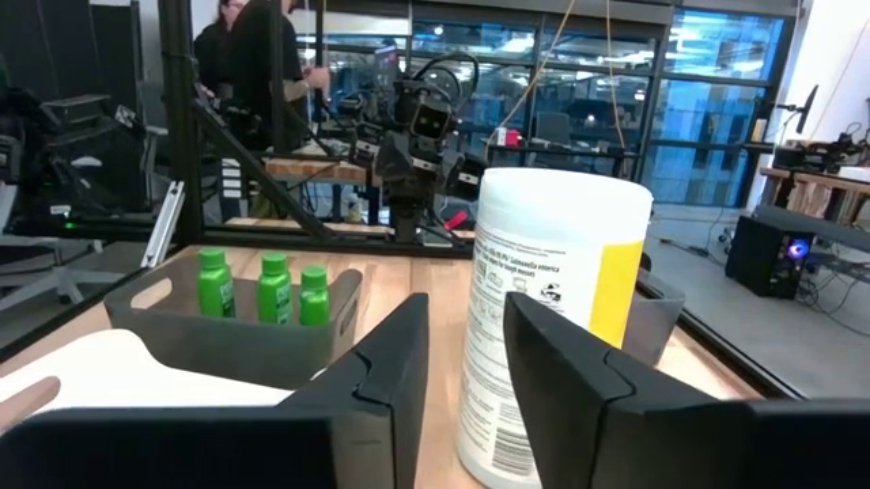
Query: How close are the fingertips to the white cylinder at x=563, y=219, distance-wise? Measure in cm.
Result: approx. 14.9 centimeters
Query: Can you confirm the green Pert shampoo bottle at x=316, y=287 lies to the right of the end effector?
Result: no
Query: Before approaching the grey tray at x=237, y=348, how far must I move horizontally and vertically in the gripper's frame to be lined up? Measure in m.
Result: left: 0.165 meters, down: 0.144 meters
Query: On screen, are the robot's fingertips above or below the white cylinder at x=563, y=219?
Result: below
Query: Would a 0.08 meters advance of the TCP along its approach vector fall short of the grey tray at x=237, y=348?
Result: yes
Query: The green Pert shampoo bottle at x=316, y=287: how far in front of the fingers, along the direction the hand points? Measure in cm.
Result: approx. 26.2 centimeters
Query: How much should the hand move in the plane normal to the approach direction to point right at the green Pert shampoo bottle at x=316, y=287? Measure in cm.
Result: left: 11.6 centimeters, down: 12.1 centimeters
